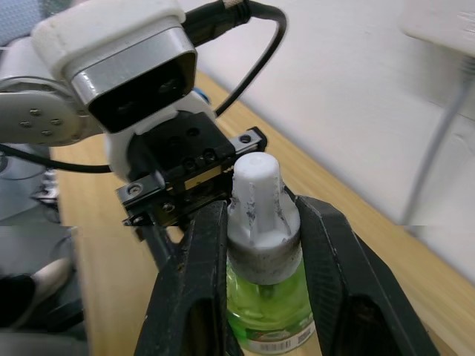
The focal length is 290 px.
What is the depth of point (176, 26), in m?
0.092
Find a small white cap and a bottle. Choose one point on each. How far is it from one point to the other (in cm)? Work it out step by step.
Small white cap: pixel (264, 250), depth ≈ 8.5 cm
Bottle: pixel (269, 311), depth ≈ 9.9 cm
Gap in the image plane ≈ 2.5 cm
Depth gap = 9.9 - 8.5 = 1.4 cm
Straight-line distance = √(gap in the image plane² + depth gap²) = √(2.5² + 1.4²) = 2.9 cm
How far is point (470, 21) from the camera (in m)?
0.164
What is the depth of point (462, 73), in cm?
20.9
